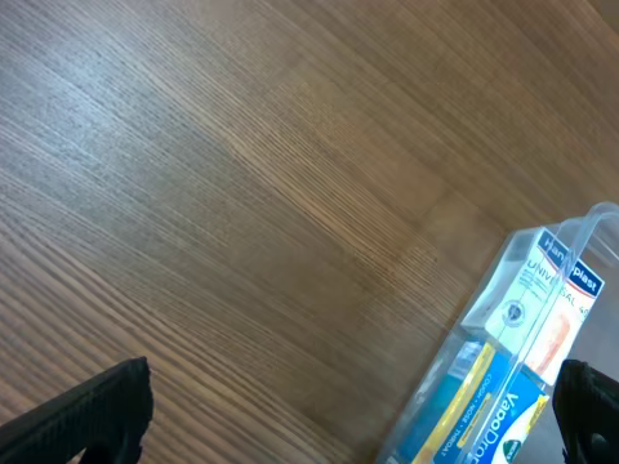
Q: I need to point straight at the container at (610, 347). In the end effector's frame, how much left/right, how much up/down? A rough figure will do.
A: Right by 26 centimetres, down by 22 centimetres
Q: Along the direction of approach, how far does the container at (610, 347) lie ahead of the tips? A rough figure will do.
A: Approx. 26 centimetres
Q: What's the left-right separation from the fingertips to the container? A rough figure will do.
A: Right by 26 centimetres
